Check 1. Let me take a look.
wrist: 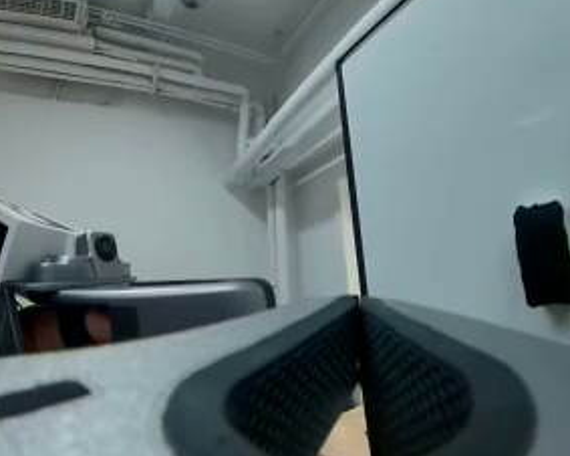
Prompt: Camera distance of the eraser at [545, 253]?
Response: 0.267 m.

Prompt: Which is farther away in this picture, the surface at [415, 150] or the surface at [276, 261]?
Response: The surface at [276, 261].

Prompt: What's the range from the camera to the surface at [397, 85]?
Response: 0.483 m.

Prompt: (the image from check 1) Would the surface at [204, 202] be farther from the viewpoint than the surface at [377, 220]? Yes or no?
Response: Yes.

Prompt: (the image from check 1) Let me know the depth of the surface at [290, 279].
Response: 2.667 m.

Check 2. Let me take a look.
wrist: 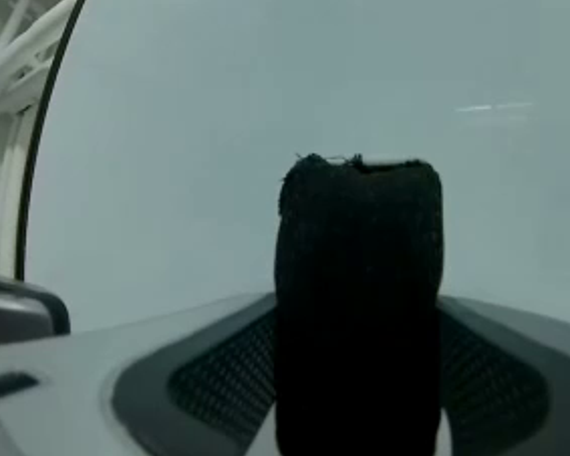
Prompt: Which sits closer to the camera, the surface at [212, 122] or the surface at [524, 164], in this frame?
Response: The surface at [524, 164].

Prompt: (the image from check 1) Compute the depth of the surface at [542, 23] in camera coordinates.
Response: 0.230 m.

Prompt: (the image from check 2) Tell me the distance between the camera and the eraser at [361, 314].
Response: 0.095 m.

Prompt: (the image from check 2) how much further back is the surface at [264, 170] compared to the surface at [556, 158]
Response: 0.071 m.

